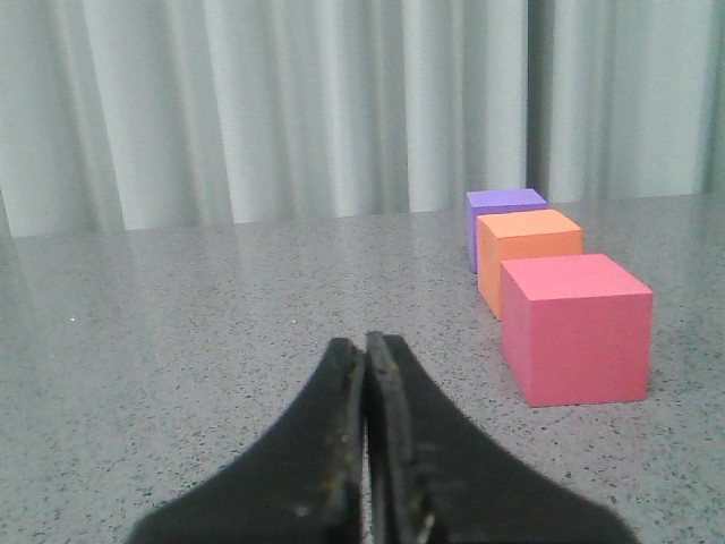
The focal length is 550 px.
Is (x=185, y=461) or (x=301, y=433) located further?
(x=185, y=461)

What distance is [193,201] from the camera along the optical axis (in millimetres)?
750

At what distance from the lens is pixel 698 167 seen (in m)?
0.68

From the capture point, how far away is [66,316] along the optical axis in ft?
1.52

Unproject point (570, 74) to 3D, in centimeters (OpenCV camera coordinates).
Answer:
(24.3, -20.3, 65.7)

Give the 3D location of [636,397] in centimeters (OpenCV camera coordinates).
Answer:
(14.1, 7.8, 28.9)

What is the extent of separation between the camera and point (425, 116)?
68.0cm

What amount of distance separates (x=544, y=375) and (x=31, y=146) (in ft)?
2.26

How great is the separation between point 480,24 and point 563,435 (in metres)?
0.53

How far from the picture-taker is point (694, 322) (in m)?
0.37

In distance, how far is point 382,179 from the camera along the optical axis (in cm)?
73.7

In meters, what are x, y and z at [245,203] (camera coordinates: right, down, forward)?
(-0.153, -0.056, 0.720)

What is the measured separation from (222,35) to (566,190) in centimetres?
46.1

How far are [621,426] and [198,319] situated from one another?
11.98 inches

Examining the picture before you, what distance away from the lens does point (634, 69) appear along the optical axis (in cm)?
67.6

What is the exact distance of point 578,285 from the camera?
287mm

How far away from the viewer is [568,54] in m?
0.65

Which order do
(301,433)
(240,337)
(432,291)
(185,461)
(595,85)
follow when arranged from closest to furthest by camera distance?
(301,433), (185,461), (240,337), (432,291), (595,85)

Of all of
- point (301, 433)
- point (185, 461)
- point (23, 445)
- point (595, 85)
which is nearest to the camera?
point (301, 433)

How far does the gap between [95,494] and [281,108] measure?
0.55 metres

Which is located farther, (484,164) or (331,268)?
(484,164)

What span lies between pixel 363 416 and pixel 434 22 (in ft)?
2.07

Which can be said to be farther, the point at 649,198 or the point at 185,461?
the point at 649,198
